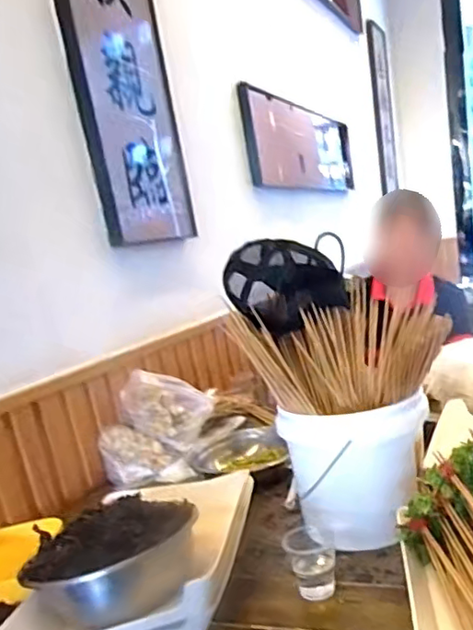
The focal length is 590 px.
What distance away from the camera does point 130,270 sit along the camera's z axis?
4.916 feet

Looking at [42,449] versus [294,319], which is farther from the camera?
[42,449]

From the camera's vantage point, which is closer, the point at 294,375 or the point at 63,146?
the point at 294,375

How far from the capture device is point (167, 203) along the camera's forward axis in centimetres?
153.2

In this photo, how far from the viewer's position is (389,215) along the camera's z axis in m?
1.684

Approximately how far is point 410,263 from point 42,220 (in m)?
0.956

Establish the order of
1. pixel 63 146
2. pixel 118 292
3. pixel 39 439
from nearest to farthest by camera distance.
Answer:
pixel 39 439
pixel 63 146
pixel 118 292

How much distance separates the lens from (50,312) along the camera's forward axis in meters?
1.427

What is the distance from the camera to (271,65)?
266.9 centimetres

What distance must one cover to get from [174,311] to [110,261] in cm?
24.1

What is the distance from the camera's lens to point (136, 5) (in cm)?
149.2

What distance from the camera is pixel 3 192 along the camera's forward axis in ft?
4.077

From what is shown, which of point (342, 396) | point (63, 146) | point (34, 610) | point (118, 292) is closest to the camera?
point (34, 610)

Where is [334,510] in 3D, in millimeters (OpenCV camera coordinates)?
(130, 260, 728)

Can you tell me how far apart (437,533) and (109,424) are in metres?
0.864

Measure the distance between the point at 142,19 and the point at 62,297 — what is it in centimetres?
65.8

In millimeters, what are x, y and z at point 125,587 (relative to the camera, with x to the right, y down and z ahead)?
(-121, 312, 657)

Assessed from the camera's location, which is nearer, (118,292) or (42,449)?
(42,449)

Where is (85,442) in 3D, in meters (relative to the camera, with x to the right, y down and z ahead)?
(-0.303, 0.281, 1.278)

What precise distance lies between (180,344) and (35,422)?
1.512 feet

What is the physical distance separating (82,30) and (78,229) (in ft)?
1.282

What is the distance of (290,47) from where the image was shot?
271.2 cm

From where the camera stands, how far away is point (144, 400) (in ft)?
4.178
